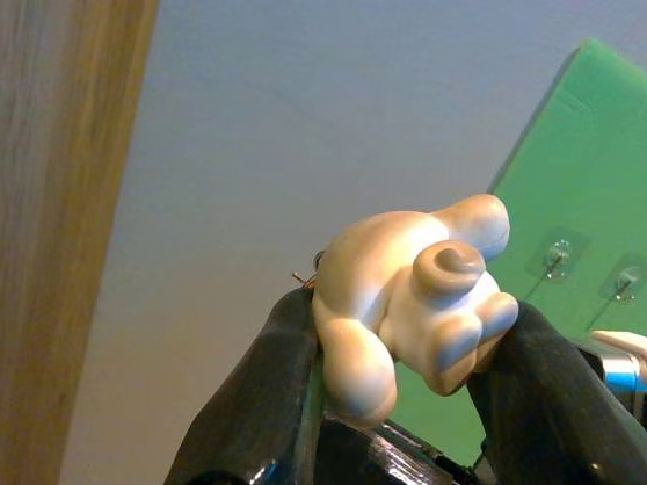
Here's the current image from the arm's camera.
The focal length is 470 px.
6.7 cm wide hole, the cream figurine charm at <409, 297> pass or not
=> Yes.
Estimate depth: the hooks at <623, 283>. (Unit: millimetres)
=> 466 mm.
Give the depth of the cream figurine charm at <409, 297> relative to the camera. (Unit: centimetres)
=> 8.0 cm.
